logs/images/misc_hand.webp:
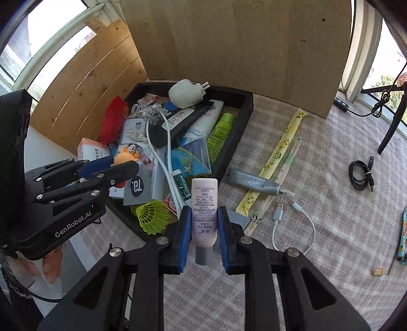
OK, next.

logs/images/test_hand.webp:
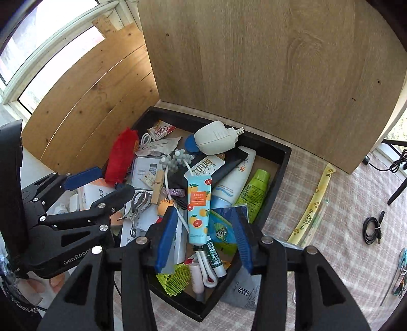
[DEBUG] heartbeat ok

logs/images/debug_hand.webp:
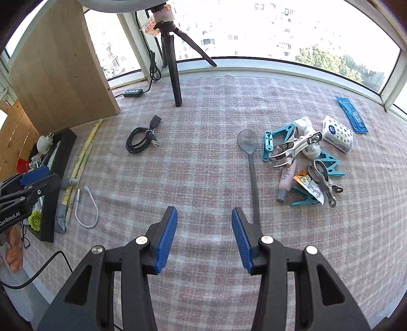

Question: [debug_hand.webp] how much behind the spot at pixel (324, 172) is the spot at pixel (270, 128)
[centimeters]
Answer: 6.9

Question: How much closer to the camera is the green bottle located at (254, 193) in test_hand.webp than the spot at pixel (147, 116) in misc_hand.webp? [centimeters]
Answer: 4.5

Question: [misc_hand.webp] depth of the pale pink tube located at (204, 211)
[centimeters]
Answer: 11.2

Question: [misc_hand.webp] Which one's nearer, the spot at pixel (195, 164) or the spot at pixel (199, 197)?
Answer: spot at pixel (199, 197)

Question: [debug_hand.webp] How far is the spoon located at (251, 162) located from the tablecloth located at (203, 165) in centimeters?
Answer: 7.7

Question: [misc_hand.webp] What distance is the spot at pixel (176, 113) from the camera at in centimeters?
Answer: 31.5

